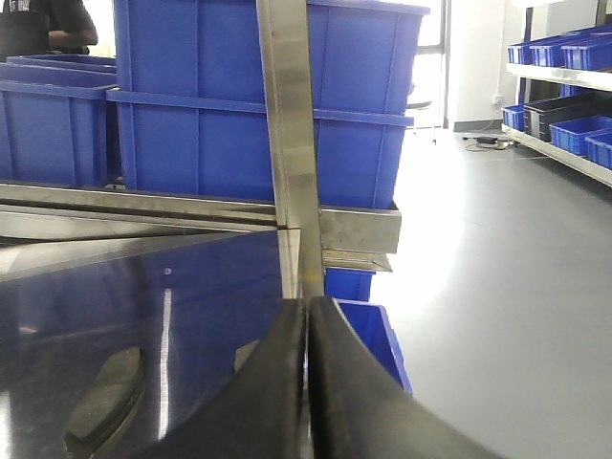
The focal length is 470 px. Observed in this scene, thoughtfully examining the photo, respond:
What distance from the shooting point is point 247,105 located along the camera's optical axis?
717mm

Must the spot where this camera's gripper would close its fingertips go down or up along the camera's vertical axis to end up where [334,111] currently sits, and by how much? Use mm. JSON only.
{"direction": "up", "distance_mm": 191}

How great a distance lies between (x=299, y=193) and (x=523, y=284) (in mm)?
1816

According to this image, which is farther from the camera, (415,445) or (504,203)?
(504,203)

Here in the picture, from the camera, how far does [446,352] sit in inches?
68.66

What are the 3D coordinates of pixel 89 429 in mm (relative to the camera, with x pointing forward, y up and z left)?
(325, -146, 148)

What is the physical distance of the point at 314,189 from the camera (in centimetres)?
67.8

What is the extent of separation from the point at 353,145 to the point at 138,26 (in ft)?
1.208

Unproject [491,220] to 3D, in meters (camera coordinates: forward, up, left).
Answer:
(2.878, -0.028, -1.127)

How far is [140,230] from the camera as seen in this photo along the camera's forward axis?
71.8 centimetres

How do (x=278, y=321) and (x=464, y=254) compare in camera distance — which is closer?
(x=278, y=321)

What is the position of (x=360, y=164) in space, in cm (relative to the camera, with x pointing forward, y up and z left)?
(76.8, 8.3, -8.8)

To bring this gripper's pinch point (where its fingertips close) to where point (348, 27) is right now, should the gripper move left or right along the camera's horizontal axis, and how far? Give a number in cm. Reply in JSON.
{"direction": "right", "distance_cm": 6.3}

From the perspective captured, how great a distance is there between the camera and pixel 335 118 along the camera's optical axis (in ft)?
2.393

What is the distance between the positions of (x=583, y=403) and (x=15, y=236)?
1.608 metres

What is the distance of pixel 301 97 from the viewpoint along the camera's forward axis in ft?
2.083

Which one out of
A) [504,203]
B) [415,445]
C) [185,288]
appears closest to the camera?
[415,445]

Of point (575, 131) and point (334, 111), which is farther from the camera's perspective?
point (575, 131)

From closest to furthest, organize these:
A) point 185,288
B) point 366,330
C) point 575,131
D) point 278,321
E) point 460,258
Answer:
point 278,321
point 185,288
point 366,330
point 460,258
point 575,131

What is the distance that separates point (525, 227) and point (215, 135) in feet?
8.102

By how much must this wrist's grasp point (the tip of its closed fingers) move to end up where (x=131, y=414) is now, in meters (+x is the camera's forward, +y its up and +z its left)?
(0.234, -0.118, 0.129)

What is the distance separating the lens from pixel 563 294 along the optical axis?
2.076m

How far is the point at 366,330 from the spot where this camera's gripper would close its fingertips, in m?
1.239

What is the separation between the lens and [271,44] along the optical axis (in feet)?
2.016

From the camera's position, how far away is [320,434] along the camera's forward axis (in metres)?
0.094

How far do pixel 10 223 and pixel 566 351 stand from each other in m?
1.767

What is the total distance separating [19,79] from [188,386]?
75.9 centimetres
